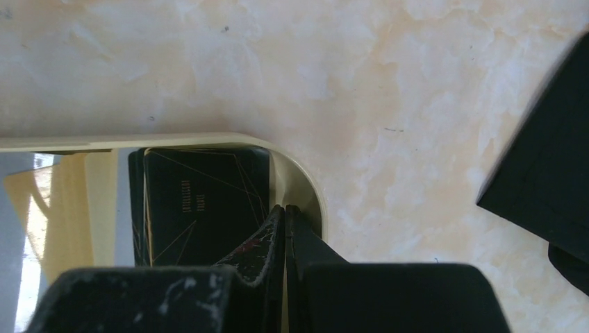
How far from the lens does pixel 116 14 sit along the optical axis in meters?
0.128

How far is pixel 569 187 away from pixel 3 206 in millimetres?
303

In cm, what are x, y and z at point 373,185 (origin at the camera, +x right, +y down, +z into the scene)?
(4.6, 1.0, 17.6)

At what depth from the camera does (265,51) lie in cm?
14.7

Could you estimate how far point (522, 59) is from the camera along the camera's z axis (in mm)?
188

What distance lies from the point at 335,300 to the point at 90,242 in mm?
137

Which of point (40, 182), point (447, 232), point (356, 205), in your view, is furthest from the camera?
point (447, 232)

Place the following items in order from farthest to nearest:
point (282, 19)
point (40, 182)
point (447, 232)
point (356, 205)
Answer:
point (447, 232) → point (356, 205) → point (282, 19) → point (40, 182)

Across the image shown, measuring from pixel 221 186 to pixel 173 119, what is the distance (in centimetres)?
4.0

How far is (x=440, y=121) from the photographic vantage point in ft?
0.590

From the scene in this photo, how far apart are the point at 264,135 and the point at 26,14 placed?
4.31 inches

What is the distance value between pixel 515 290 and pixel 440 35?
0.639 feet

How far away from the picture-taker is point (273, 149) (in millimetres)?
145

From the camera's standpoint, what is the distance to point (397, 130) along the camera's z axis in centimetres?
17.3

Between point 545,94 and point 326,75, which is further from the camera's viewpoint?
point 545,94

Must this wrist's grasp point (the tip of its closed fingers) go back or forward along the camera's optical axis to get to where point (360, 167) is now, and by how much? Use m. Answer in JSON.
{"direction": "forward", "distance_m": 0.022}

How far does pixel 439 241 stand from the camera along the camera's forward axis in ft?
0.642

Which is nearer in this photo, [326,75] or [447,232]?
[326,75]

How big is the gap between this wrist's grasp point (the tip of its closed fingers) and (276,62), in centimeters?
7.4

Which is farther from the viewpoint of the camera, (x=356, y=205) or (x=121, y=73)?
(x=356, y=205)

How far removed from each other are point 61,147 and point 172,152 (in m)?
0.044

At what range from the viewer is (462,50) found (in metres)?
0.175

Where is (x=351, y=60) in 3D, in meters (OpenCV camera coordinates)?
(0.030, -0.057, 0.159)

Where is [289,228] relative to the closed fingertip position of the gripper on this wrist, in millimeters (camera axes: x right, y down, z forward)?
(2, 2, -39)

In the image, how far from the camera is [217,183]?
13.4 cm

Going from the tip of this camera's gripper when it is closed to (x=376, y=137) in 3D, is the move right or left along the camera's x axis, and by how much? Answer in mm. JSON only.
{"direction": "right", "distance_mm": 51}

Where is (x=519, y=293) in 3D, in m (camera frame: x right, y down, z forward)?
(0.170, 0.095, 0.225)
